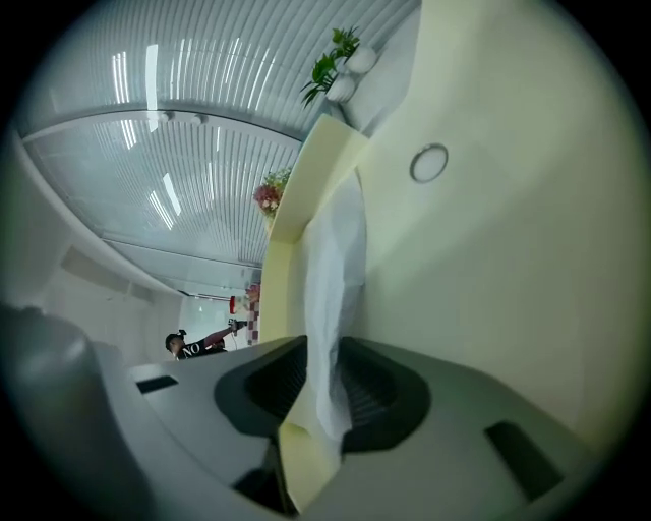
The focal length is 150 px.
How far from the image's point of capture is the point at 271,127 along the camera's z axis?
1.086 feet

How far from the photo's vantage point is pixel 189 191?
1.557 feet

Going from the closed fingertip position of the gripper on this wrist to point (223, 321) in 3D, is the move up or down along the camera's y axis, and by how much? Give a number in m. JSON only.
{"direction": "down", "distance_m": 1.348}

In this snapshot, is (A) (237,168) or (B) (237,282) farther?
(B) (237,282)

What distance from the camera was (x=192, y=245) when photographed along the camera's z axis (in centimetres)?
84.6

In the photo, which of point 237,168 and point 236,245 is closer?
point 237,168

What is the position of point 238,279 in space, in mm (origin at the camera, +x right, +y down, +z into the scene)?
(-949, 218, 1520)

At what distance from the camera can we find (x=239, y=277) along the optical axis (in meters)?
1.46

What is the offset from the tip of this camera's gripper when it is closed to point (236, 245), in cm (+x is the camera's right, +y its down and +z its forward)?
(-56.5, -13.8, 78.8)

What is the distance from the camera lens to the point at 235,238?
821mm

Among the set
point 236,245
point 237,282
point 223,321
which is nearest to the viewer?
point 236,245

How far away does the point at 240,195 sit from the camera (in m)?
0.55

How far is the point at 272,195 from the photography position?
32.0 centimetres

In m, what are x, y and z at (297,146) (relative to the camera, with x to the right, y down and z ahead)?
(-0.084, -0.326, 0.381)

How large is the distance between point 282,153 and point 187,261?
1.29 metres

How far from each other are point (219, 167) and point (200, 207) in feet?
0.86

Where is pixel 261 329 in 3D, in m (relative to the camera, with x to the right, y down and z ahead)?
(-0.105, 0.114, 0.226)

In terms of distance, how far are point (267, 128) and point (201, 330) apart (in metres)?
3.99

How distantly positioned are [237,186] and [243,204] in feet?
0.31

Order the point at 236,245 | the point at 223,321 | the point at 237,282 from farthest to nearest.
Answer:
the point at 223,321
the point at 237,282
the point at 236,245

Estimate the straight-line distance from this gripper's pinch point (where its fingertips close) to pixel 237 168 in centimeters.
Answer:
56.5

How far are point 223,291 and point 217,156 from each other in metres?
2.30

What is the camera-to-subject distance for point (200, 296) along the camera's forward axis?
292.9 cm

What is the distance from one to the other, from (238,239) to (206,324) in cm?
329.5

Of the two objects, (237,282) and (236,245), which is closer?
(236,245)

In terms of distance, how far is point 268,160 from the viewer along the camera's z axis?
0.42m
